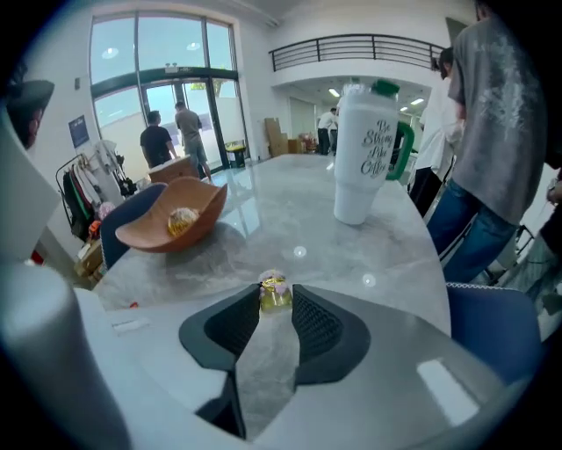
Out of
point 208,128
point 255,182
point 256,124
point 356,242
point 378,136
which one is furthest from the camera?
point 256,124

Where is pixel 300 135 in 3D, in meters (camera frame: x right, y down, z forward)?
(1.009, -3.917, 5.470)

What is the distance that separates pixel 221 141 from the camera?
10.041 feet

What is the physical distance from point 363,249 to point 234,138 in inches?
166.43

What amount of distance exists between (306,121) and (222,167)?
493.9 centimetres

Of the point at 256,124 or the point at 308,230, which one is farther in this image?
the point at 256,124

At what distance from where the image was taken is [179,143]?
2269mm

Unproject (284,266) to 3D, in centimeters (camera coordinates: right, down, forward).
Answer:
(0.8, 7.0, 19.7)

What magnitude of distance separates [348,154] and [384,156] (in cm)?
5.9

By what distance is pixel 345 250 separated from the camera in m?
0.21

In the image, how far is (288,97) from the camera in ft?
13.10

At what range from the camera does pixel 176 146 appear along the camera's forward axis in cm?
222.5

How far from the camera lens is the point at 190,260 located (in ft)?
0.70

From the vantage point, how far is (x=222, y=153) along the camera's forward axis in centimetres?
321.3

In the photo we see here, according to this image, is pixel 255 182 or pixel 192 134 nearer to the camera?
pixel 255 182

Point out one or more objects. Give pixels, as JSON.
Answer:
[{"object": "gold-wrapped candy", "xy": [276, 293]}]

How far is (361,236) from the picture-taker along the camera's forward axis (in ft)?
0.74

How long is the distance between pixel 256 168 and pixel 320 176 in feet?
1.02
